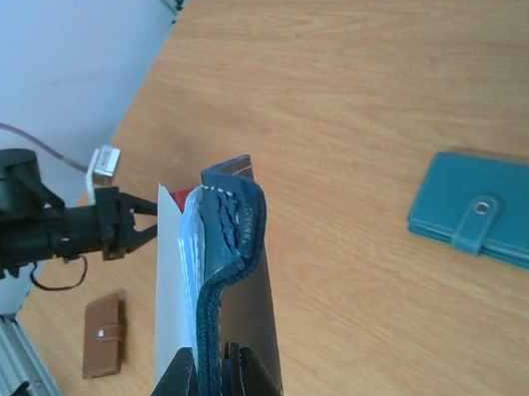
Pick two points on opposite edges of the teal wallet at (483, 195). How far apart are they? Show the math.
Physical size ≈ 8.0 cm
Edge pixels: (468, 252), (493, 158)
Size in pixels = √((493 − 468)² + (252 − 158)²) = 97 px
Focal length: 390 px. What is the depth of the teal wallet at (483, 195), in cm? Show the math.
Distance = focal length × physical size ÷ size in pixels = 390 × 8.0 ÷ 97 = 32.2 cm
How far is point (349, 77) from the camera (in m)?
0.45
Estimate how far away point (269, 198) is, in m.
0.46
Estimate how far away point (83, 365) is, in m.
0.55
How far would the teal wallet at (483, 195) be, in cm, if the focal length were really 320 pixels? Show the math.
Distance = focal length × physical size ÷ size in pixels = 320 × 8.0 ÷ 97 = 26.4 cm
